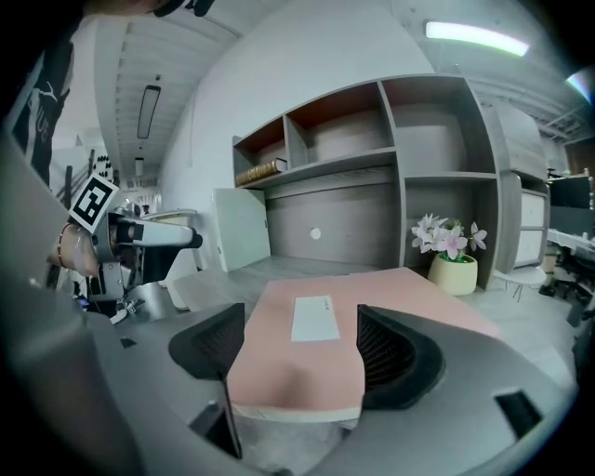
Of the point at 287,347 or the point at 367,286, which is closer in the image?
the point at 287,347

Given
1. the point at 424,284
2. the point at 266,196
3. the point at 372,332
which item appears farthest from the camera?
the point at 266,196

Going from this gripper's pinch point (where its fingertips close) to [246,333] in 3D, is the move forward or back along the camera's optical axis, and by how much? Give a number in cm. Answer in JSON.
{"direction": "forward", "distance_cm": 4.5}

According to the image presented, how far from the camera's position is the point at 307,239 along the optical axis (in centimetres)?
58.9

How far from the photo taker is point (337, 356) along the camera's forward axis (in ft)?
0.366

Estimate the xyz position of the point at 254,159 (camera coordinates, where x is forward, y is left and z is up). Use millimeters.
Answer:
(658, 225, 407)

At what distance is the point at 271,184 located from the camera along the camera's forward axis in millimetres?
558

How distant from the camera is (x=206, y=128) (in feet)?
3.099

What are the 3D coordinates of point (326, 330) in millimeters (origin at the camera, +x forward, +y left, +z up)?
(149, -35, -111)

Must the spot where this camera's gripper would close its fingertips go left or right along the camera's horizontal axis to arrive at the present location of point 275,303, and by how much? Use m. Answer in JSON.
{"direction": "left", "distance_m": 0.029}

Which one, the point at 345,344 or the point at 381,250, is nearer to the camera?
the point at 345,344

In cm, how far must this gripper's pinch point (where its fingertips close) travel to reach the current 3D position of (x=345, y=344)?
8.6

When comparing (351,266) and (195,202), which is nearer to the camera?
(351,266)

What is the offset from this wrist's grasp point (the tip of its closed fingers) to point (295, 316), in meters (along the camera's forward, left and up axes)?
(0.073, -0.003, -0.056)

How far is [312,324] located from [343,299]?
0.228 ft

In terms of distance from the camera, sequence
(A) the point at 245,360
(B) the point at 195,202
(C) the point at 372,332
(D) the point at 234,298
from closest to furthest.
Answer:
(C) the point at 372,332 → (A) the point at 245,360 → (D) the point at 234,298 → (B) the point at 195,202

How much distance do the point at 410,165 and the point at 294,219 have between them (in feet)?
1.550

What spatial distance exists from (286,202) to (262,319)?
0.506m

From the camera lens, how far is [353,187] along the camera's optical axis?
444 mm

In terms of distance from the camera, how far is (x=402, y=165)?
0.254m

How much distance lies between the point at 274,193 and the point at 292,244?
0.248 meters

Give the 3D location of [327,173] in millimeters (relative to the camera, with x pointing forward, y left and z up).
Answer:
(456, -104, 223)

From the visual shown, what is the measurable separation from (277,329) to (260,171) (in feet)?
1.518

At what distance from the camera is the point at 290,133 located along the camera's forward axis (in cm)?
41.0

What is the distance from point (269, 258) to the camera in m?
0.638

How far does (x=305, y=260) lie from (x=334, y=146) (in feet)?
1.498

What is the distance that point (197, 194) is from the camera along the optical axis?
1197 mm
